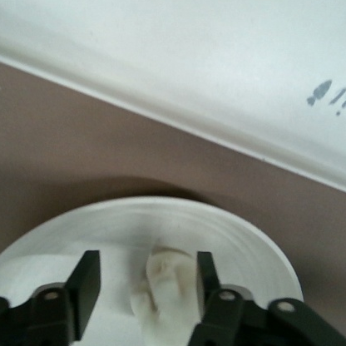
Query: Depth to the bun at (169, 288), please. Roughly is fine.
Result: It's about 16 cm away.
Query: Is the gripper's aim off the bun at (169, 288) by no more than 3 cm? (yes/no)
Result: yes
